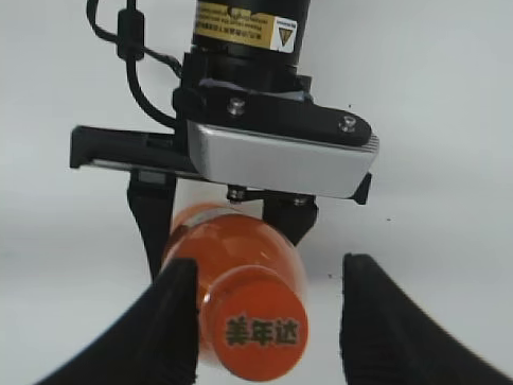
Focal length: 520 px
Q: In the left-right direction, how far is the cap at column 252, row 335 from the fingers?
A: left: 6 mm
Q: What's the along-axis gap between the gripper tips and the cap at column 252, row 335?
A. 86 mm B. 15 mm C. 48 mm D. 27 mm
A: D
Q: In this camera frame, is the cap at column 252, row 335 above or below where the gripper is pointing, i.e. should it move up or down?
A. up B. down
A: B
